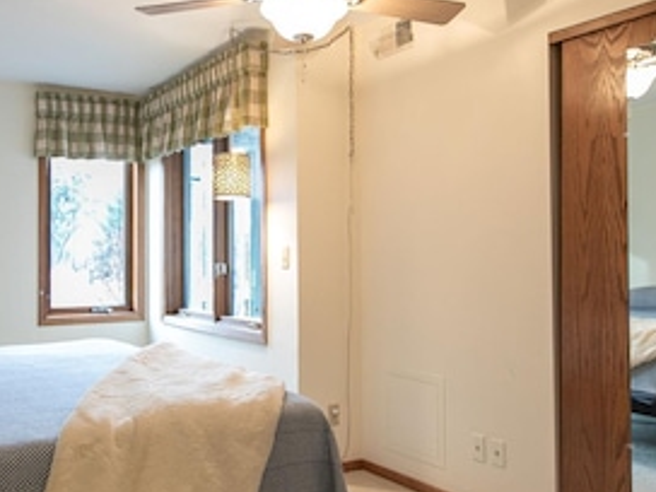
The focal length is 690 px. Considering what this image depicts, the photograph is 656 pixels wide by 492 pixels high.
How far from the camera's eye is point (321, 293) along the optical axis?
11.6 ft

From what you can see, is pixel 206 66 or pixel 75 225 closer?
pixel 206 66

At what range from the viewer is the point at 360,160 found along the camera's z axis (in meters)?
3.61

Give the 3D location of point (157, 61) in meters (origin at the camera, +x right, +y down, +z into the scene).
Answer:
(-1.03, -1.10, 4.03)

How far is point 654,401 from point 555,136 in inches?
39.8

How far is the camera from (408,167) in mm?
3345

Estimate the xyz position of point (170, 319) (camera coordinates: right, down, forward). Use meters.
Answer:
(-1.09, 0.50, 4.60)

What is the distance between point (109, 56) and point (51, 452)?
2.91m

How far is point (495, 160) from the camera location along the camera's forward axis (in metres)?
2.96

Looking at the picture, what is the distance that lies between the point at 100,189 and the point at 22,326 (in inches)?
43.6

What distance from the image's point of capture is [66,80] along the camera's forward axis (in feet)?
14.4

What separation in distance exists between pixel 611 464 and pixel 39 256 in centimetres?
356

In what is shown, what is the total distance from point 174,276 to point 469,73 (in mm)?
2519

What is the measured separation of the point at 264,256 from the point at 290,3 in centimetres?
181

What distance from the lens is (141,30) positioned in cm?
343

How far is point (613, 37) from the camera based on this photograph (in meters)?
2.58

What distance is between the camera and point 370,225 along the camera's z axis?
3560 millimetres

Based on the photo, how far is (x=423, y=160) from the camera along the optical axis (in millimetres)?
3273

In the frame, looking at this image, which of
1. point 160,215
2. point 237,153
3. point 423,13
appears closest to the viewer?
point 423,13

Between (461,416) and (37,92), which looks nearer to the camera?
(461,416)

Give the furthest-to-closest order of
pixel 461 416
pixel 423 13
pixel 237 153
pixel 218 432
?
pixel 237 153 → pixel 461 416 → pixel 423 13 → pixel 218 432

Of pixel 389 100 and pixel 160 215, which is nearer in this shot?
pixel 389 100

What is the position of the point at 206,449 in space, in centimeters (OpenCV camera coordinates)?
(-31, 50, 167)
